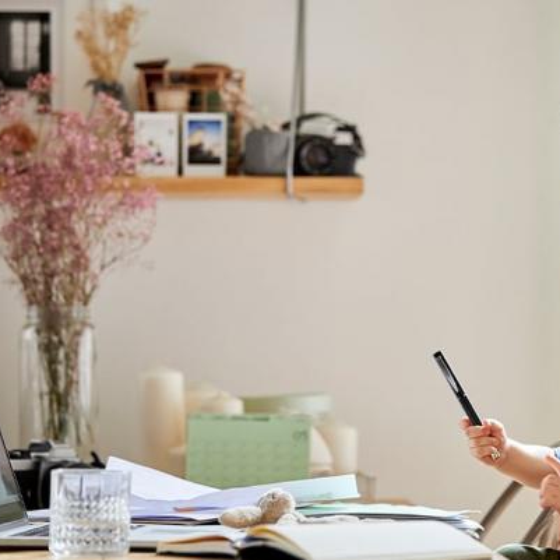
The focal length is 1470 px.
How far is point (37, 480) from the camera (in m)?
2.52
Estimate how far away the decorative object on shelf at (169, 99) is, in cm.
350.6
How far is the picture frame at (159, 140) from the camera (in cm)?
350.8
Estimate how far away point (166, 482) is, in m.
2.10
